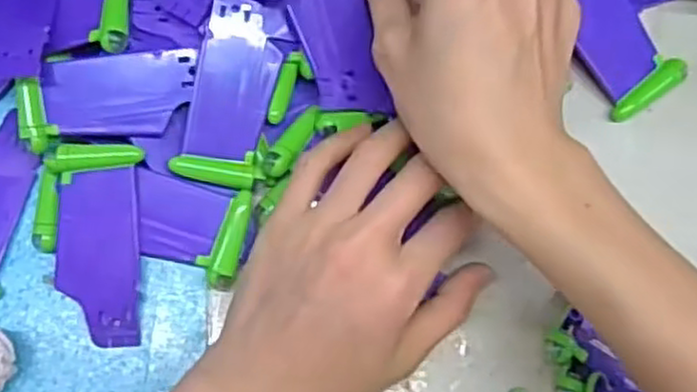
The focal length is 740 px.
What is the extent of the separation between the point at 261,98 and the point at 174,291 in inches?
3.84

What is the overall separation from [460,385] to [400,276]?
7.9cm

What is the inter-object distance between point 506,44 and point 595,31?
0.12 metres

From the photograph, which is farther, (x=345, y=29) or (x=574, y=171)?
(x=345, y=29)

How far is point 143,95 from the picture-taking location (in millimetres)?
324

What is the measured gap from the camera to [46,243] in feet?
1.05

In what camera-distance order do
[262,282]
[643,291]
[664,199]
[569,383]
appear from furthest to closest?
[664,199] > [569,383] > [262,282] > [643,291]

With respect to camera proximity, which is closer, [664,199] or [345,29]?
[345,29]

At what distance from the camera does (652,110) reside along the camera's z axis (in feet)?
1.24

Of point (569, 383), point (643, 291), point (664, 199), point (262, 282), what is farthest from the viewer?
point (664, 199)

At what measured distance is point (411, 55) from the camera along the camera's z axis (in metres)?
0.28

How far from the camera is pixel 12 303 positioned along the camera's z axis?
32.3cm

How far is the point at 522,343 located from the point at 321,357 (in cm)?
10.2

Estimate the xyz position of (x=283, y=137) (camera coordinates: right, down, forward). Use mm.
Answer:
(-30, -27, 337)

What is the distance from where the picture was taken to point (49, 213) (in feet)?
1.06

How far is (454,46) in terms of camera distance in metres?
0.27

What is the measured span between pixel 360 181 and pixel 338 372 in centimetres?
7.7

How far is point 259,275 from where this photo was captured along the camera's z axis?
1.020ft

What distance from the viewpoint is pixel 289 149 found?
331 mm

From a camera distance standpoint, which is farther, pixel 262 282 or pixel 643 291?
pixel 262 282

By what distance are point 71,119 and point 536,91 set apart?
19.9cm

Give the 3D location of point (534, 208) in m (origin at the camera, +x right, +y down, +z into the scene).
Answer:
(0.065, 0.004, 0.271)

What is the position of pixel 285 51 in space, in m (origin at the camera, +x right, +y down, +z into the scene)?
(-0.029, -0.067, 0.339)
